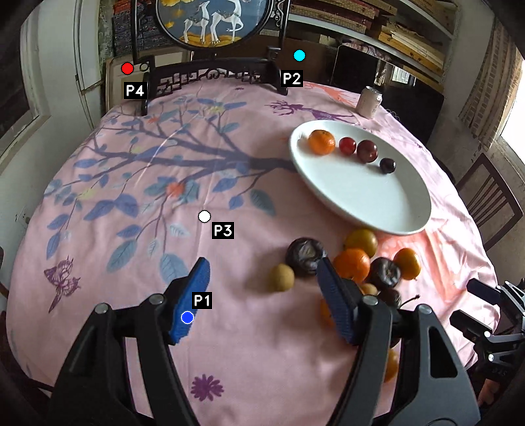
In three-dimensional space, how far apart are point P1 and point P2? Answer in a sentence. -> It comes to 129.6cm.
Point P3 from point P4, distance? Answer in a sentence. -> I get 137.2cm.
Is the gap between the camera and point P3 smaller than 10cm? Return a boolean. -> False
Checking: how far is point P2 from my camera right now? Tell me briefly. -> Roughly 92.4cm.
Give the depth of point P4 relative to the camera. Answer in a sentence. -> That's 84.8cm.
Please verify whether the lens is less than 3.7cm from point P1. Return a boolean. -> False
